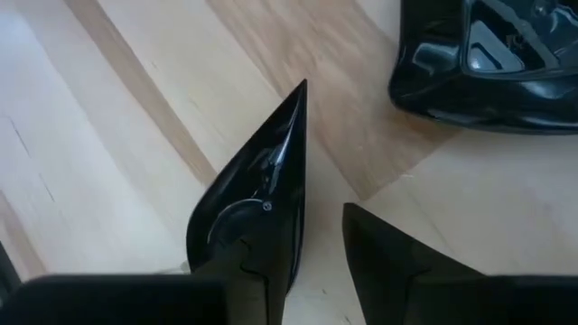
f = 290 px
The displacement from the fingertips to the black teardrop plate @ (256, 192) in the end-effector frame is 22 millimeters left, 9 millimeters up and 0 millimeters back.
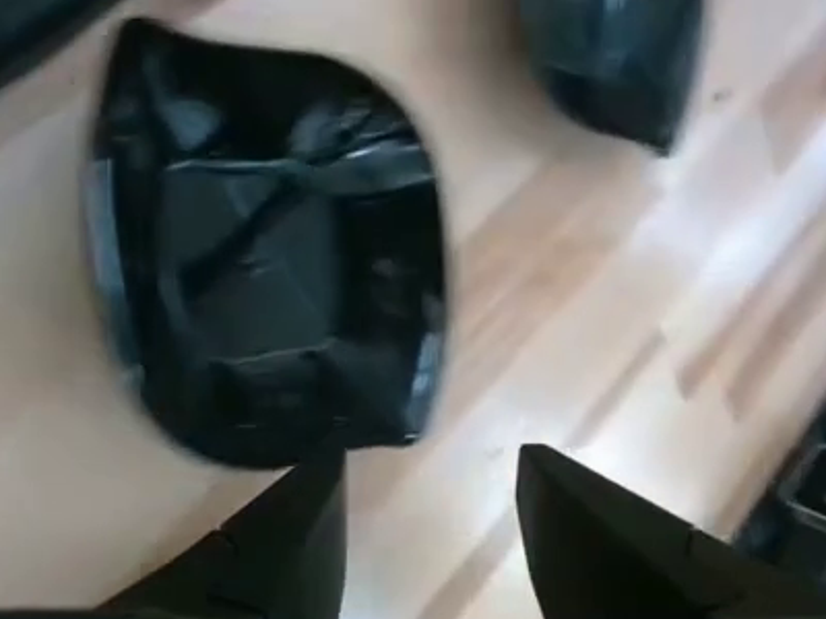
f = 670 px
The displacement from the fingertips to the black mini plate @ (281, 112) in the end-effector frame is 31 millimeters left, 57 millimeters up and 57 millimeters forward.
